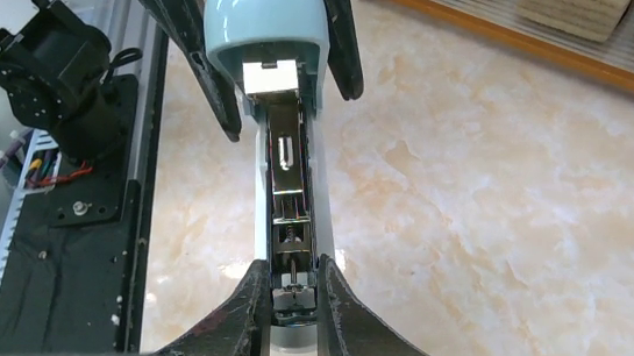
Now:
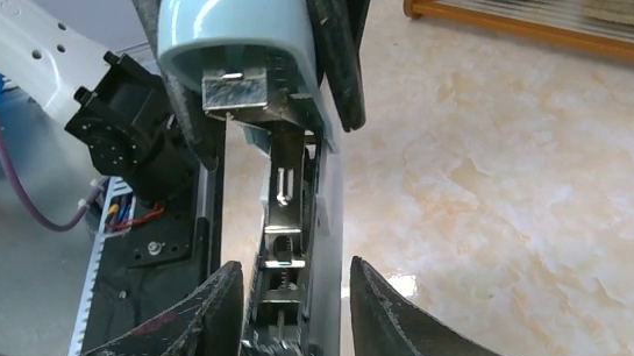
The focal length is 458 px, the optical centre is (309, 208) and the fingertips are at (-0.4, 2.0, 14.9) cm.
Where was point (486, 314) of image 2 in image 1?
[407, 289]
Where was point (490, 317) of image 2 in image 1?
[410, 292]
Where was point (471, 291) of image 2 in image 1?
[395, 267]
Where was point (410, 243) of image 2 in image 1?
[341, 219]
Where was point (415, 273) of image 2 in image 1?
[344, 248]
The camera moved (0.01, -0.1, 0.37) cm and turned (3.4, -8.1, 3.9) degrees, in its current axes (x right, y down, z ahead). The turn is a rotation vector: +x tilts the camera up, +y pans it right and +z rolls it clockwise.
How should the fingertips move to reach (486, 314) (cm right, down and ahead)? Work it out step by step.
Same point in image 1: (407, 289)
Lens distortion: small
Corrected for the turn = (407, 289) rotated by (-3.4, 8.1, -3.9) degrees = (486, 312)
Disparity in y = 312 - 314 = -2 px, too small to triangulate
Depth ≈ 34.4 cm
Right of the camera = (x - centre x) · depth / focal length = (486 - 309) · 34.4 / 458 = 13.3 cm
Down from the camera = (y - centre y) · depth / focal length = (314 - 208) · 34.4 / 458 = 8.0 cm
Offset = (right, down, depth) - fingertips = (13.3, 8.0, 34.4) - (-0.4, 2.0, 14.9) = (13.7, 6.0, 19.5) cm
Between the fingers? no
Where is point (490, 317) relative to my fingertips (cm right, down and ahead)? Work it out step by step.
Same point in image 1: (410, 292)
Lens distortion: small
Corrected for the turn = (410, 292) rotated by (-3.4, 8.1, -3.9) degrees = (489, 315)
Disparity in y = 315 - 317 = -2 px, too small to triangulate
Depth ≈ 34.2 cm
Right of the camera = (x - centre x) · depth / focal length = (490 - 309) · 34.2 / 458 = 13.5 cm
Down from the camera = (y - centre y) · depth / focal length = (317 - 208) · 34.2 / 458 = 8.1 cm
Offset = (right, down, depth) - fingertips = (13.5, 8.1, 34.2) - (-0.4, 2.0, 14.9) = (13.9, 6.1, 19.3) cm
Between the fingers? no
